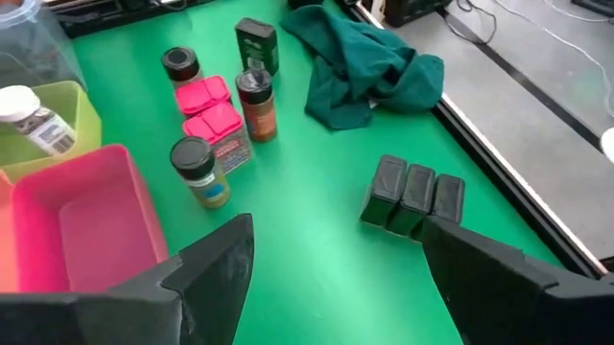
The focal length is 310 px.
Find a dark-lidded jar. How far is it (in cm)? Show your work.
Position in the image: (193, 157)
Endpoints: (186, 183), (215, 162)
Apparent span = sqrt((215 - 186)**2 + (183 - 162)**2) = 36 px
True span ~ 4.1 cm
Distance = focal length * true span / apparent span = 310 * 4.1 / 36 = 35.3 cm
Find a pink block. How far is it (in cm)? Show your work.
Position in the image: (205, 92)
Endpoints: (178, 104), (226, 85)
Apparent span = sqrt((226 - 178)**2 + (104 - 85)**2) = 52 px
True span ~ 6.4 cm
Distance = focal length * true span / apparent span = 310 * 6.4 / 52 = 38.2 cm
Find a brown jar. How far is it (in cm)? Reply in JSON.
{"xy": [254, 87], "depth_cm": 37.5}
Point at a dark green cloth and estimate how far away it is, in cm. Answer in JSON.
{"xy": [367, 66], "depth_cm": 45.9}
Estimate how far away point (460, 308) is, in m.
0.085
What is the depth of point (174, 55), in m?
0.399
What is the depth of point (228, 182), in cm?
43.4
